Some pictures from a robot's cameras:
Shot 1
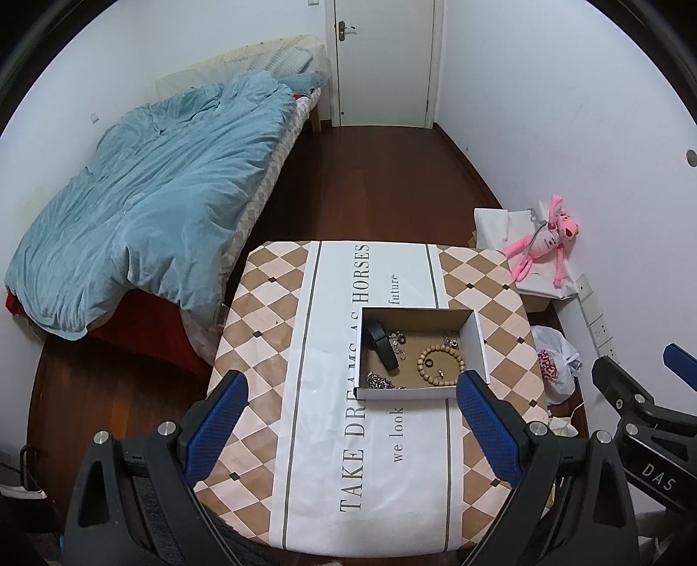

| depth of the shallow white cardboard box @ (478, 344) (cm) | 34.9 |
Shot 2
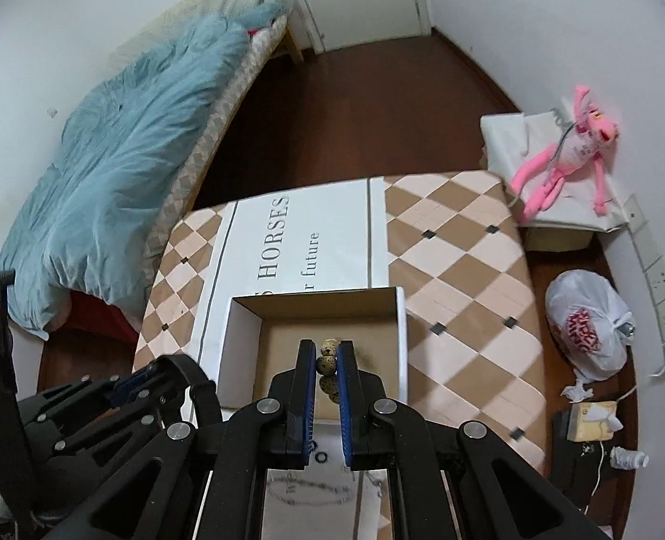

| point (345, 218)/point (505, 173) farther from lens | point (505, 173) |
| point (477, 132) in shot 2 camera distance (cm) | 101.8 |
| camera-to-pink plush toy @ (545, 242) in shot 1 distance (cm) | 77.5 |
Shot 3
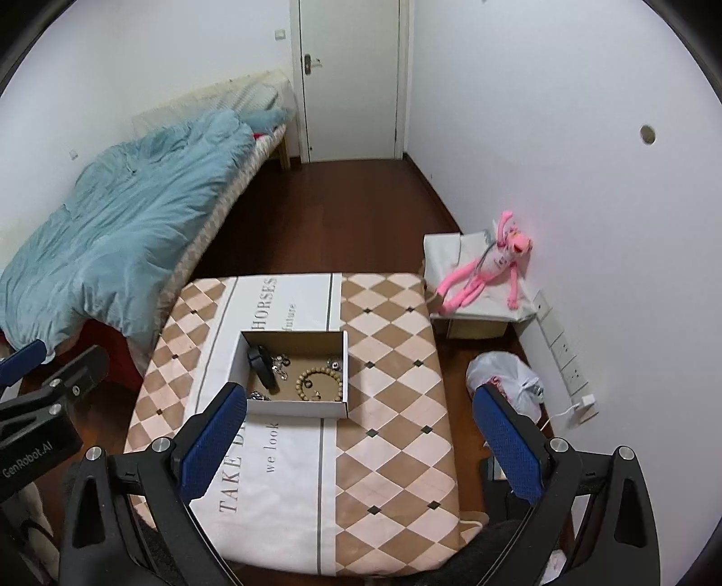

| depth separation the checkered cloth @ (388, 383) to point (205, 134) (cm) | 79.7 |
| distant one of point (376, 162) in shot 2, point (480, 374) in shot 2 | point (376, 162) in shot 2 |
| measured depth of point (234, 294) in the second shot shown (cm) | 38.9 |
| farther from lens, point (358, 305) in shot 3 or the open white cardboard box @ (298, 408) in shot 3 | point (358, 305) in shot 3 |
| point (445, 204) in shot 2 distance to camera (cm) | 36.3 |
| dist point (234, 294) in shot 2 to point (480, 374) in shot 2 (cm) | 32.5 |
